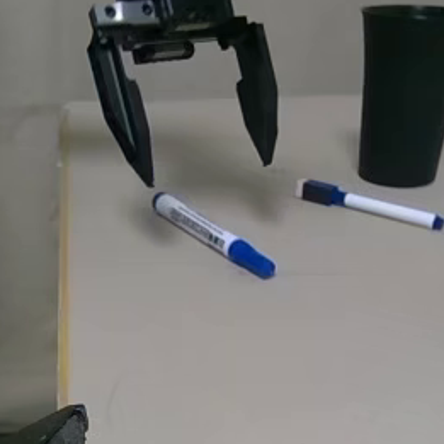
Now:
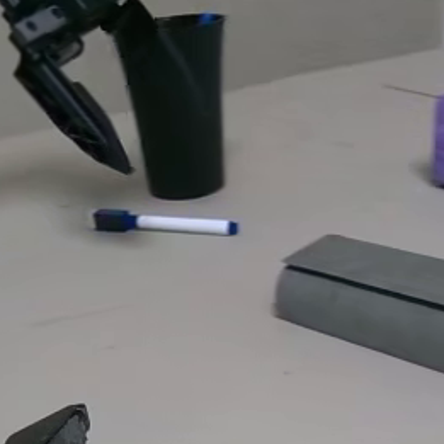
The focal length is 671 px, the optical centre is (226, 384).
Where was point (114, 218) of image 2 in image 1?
[323, 191]
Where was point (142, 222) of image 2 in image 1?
[348, 200]
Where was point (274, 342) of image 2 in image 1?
out of view
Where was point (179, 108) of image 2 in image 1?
[411, 96]
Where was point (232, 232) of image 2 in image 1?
[437, 226]
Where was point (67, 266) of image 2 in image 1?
[271, 226]
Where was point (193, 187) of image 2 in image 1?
[403, 177]
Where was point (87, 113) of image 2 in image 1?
moved
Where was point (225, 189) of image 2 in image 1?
[433, 185]
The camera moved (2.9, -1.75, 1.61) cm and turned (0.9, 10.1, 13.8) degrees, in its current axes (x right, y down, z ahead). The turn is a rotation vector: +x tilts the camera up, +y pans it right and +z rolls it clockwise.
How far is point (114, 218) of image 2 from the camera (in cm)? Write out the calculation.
Match in image 1: (323, 191)
Lens distortion: small
Without the rotation = (323, 191) rotated by (-0.9, -10.1, -13.8) degrees = (158, 200)
Disparity in x = 158 - 114 = 44 px
Pixels from centre = 158 - 226 = -68 px
Depth = (focal length * move right - pixels from centre * move ahead) / disparity = (671 * 2.9 - (-68) * 1.61) / 44 = (1945.9 - (-109.48)) / 44 = 2055.38 / 44 = 46.7 cm
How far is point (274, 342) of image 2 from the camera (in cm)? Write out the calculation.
Match in image 1: out of view, so can't triangulate
Depth ≈ 32.8 cm
